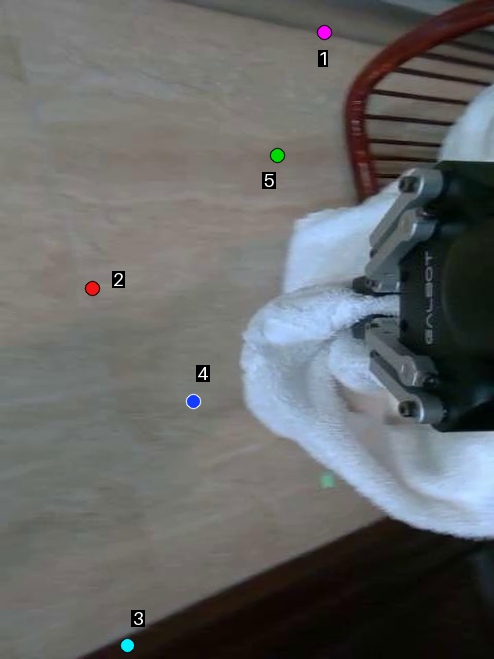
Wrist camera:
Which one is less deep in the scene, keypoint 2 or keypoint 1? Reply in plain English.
That would be keypoint 2.
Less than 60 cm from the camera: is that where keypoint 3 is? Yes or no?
Yes.
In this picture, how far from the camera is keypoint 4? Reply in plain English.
29.9 cm or so.
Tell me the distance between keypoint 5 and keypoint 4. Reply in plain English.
My estimate is 24.7 cm.
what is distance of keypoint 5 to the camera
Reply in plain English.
Roughly 33.5 cm.
